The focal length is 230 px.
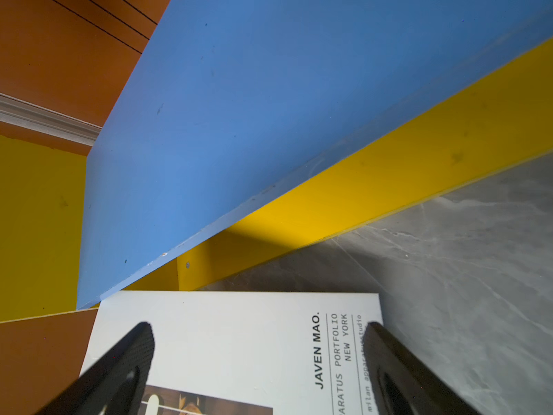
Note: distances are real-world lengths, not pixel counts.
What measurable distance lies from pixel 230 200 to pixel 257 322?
4.34 inches

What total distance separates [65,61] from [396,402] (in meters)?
0.615

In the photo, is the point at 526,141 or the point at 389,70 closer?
the point at 389,70

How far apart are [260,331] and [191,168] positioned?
0.402 ft

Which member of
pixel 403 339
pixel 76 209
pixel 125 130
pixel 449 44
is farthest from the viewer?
pixel 76 209

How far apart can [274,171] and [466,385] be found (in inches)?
7.26

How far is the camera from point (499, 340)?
15.8cm

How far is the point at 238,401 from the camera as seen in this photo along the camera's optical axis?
0.545ft

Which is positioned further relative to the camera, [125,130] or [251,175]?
[125,130]

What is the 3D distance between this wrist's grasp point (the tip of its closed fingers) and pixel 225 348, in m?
0.103

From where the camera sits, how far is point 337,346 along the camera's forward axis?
6.29 inches

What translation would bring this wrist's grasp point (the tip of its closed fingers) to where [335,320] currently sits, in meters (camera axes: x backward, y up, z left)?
(-0.071, -0.025, -0.049)

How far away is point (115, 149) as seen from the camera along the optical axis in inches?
9.28

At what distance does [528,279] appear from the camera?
6.05 inches

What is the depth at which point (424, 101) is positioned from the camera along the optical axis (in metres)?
0.068

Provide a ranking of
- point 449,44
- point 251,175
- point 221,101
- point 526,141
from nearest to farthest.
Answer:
point 449,44 < point 251,175 < point 221,101 < point 526,141

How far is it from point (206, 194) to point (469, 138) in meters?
0.177

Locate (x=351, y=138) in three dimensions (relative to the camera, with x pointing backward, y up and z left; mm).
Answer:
(-78, 21, -24)

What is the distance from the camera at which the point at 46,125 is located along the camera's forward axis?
521 millimetres

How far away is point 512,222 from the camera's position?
0.525 feet

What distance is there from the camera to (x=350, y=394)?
15.0 cm

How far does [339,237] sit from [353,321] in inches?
3.04

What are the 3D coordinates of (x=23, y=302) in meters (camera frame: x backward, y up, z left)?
(-0.226, -0.094, 0.268)

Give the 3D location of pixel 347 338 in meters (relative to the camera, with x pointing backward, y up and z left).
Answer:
(-0.160, -0.080, -0.046)

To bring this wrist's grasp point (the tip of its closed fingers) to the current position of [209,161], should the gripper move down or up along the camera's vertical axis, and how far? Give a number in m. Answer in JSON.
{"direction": "up", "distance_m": 0.072}

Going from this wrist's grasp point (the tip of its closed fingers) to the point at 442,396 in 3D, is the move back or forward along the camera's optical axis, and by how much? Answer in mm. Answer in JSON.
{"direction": "back", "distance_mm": 31}

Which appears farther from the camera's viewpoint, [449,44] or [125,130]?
[125,130]
